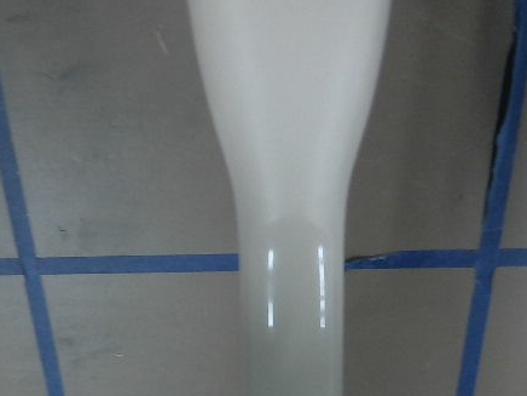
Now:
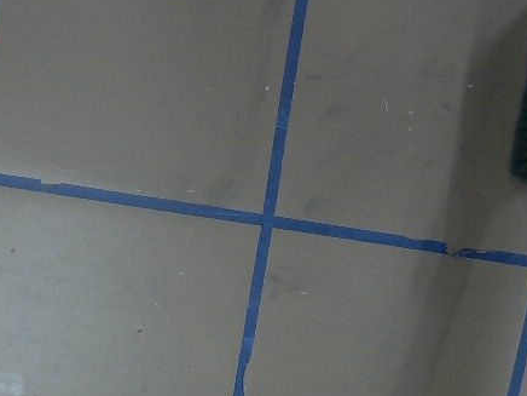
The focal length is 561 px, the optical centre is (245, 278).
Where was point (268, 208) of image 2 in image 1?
[25, 250]
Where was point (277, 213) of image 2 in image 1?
[39, 254]
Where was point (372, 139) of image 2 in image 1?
[152, 111]
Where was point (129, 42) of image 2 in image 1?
out of view
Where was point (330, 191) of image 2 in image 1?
[109, 208]
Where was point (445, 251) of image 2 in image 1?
hidden
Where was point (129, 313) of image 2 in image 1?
out of view
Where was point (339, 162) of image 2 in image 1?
[108, 160]
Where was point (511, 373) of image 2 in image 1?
out of view
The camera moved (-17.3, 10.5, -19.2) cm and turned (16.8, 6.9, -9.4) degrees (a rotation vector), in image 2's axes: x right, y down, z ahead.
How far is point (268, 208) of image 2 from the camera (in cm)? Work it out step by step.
Same point in image 1: (25, 250)
Lens distortion: small
Without the rotation = (25, 250) rotated by (-16.8, -6.9, 9.4) degrees = (-68, 375)
Parallax in x = -68 - 268 = -336 px
Pixels from centre = -68 - 245 = -313 px
Depth = (focal length × move right - pixels from centre × move ahead) / parallax = (561 × (-17.3) - (-313) × (-19.2)) / (-336) = (-9705.3 - 6009.6) / (-336) = -15714.9 / (-336) = 46.8 cm
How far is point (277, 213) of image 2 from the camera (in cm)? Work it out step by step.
Same point in image 1: (39, 254)
Lens distortion: small
Without the rotation = (39, 254) rotated by (-16.8, -6.9, 9.4) degrees = (-54, 382)
Parallax in x = -54 - 277 = -331 px
Pixels from centre = -54 - 245 = -299 px
Depth = (focal length × move right - pixels from centre × move ahead) / parallax = (561 × (-17.3) - (-299) × (-19.2)) / (-331) = (-9705.3 - 5740.8) / (-331) = -15446.1 / (-331) = 46.7 cm
